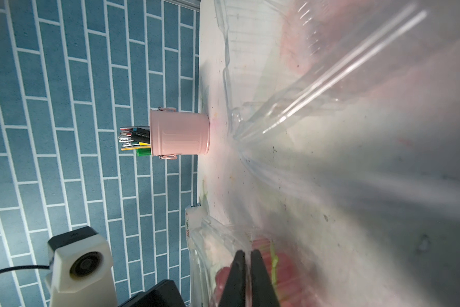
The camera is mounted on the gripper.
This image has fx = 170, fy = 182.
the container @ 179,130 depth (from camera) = 0.352 meters
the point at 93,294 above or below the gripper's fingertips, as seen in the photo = below
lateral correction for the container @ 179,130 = left
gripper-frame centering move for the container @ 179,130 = 0.132 meters left; 0.025 meters down
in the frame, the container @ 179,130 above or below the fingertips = above
